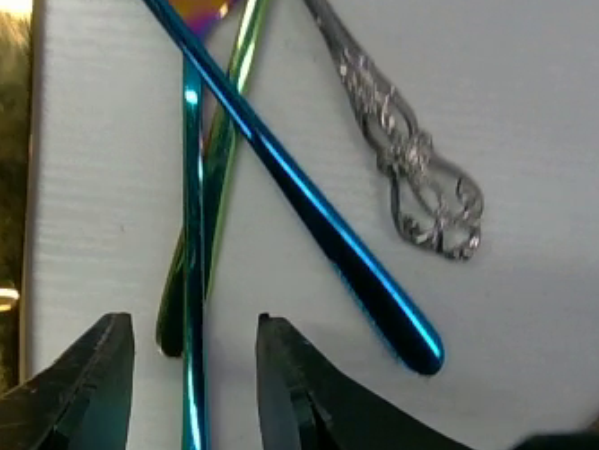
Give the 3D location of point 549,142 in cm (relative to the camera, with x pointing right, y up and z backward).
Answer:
(5.8, 1.9, -17.7)

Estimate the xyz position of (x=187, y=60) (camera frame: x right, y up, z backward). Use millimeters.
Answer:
(-26, 38, -161)

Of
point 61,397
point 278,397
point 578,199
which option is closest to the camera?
point 61,397

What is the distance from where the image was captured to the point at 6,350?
0.163m

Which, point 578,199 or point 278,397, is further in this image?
point 578,199

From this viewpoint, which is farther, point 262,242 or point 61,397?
point 262,242

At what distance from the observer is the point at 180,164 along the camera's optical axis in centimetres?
16.6

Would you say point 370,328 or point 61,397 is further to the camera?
point 370,328

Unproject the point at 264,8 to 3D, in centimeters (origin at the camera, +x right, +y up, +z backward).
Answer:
(-0.8, 5.0, -16.3)

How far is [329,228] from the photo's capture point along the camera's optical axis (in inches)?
6.67

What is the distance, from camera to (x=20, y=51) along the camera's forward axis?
0.513ft

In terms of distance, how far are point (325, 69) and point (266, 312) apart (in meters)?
0.060

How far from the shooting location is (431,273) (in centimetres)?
17.6

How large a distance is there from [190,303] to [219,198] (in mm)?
26

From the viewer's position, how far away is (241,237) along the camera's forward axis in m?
0.170

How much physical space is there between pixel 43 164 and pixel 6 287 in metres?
0.031

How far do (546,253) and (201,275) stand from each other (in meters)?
0.083

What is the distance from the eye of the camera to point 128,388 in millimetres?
157

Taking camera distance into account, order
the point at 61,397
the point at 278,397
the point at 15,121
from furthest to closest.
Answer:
1. the point at 15,121
2. the point at 278,397
3. the point at 61,397

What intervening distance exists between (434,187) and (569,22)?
0.160ft

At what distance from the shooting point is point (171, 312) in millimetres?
168

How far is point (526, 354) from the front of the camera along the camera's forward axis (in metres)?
0.182

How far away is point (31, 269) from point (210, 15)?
0.242ft
